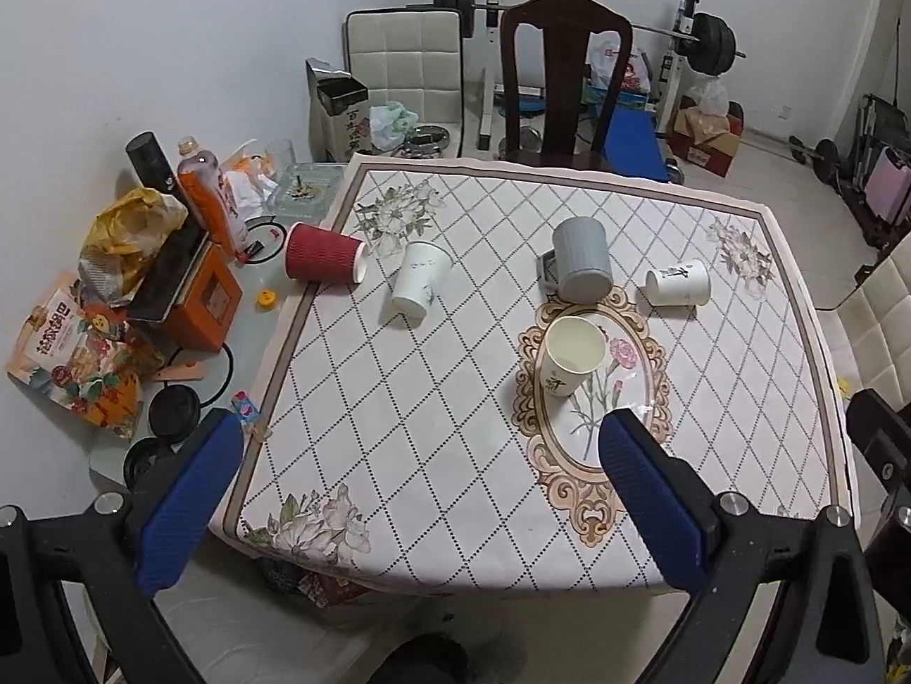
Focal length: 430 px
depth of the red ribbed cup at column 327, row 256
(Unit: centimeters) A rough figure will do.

I'd say 59 centimeters.

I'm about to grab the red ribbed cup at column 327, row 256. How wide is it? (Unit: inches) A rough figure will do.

About 3 inches.

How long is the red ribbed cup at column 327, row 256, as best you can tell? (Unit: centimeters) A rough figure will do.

Approximately 12 centimeters.

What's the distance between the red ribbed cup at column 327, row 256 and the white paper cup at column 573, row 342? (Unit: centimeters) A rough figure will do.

Close to 34 centimeters.

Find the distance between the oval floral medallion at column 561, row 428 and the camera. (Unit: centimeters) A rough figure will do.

About 48 centimeters from the camera.

